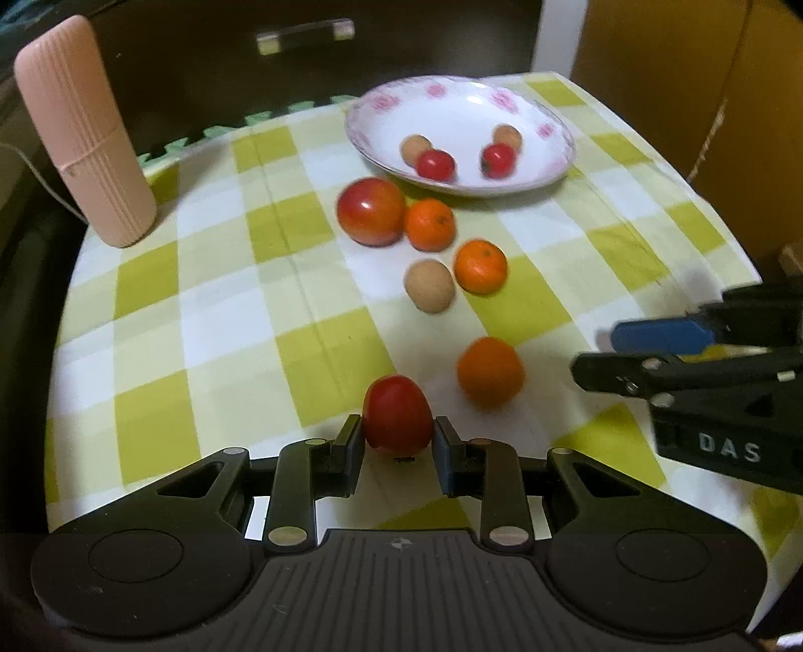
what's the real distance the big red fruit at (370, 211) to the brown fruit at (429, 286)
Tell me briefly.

roughly 5.8 centimeters

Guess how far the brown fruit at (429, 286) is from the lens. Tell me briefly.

It's about 20.0 centimeters away.

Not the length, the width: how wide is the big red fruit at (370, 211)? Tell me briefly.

It's about 4.2 centimeters across.

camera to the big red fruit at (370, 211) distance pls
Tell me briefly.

Around 21.1 centimeters.

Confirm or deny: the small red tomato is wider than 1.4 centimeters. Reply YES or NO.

YES

